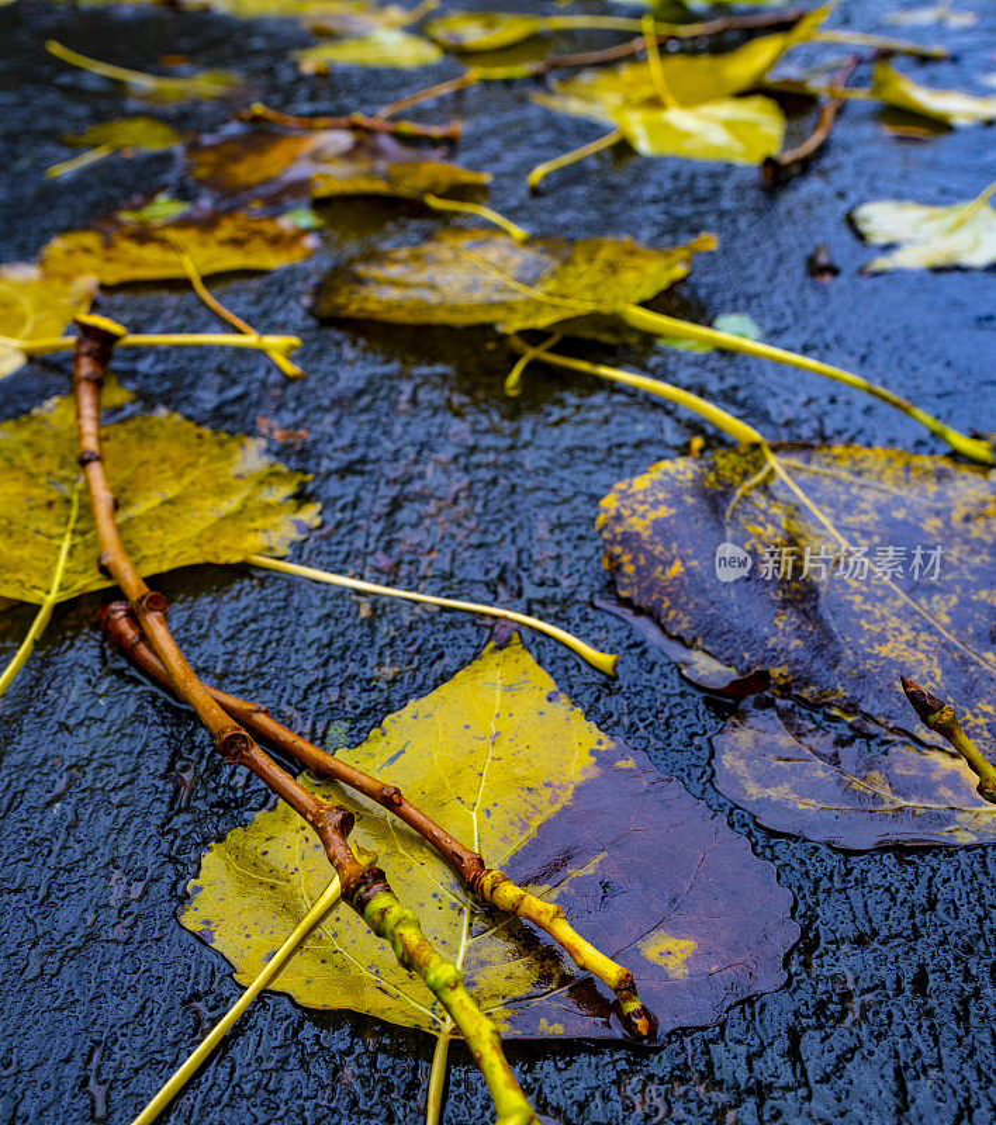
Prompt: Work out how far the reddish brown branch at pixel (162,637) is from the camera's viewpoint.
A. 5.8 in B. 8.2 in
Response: A. 5.8 in

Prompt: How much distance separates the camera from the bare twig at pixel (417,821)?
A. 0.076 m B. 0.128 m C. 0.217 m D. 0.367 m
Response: B. 0.128 m

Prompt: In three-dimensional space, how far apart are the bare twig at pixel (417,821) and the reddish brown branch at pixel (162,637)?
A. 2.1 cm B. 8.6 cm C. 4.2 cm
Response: C. 4.2 cm

